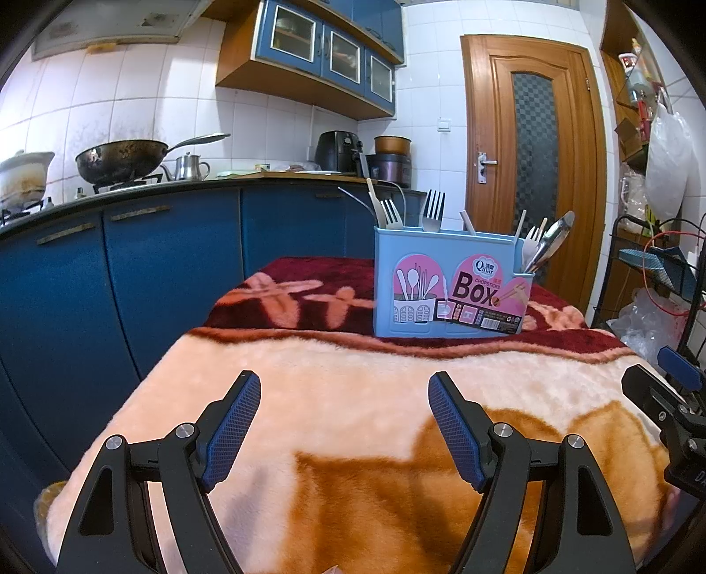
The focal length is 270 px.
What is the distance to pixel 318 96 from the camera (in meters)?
1.170

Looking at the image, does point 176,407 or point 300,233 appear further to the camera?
point 300,233

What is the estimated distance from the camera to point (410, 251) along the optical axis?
0.252 meters

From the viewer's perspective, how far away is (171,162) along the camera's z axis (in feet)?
2.703

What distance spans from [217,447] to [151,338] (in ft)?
2.176

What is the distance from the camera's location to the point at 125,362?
1.622 feet

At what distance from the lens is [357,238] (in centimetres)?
114.5

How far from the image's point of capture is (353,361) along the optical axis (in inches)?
9.08

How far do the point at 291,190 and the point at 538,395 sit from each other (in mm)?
823

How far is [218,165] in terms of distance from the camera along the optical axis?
1.017m

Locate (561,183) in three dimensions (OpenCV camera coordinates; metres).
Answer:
(1.155, -0.641, 1.019)

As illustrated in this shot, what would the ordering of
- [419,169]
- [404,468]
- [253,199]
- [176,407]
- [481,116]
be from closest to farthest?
[404,468] < [176,407] < [253,199] < [481,116] < [419,169]

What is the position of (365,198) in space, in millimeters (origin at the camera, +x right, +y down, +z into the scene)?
(78, -450, 1118)

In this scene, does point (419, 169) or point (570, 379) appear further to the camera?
point (419, 169)

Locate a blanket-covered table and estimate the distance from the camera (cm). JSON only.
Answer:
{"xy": [353, 389], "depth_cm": 20.0}

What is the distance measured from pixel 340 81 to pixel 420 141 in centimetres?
66.4

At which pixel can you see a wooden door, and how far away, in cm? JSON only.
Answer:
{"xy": [530, 155], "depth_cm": 106.6}

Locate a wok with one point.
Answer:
(119, 161)

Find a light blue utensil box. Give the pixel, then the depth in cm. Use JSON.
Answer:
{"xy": [450, 287], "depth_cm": 26.0}

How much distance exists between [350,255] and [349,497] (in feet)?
3.490

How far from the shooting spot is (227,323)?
0.980 feet
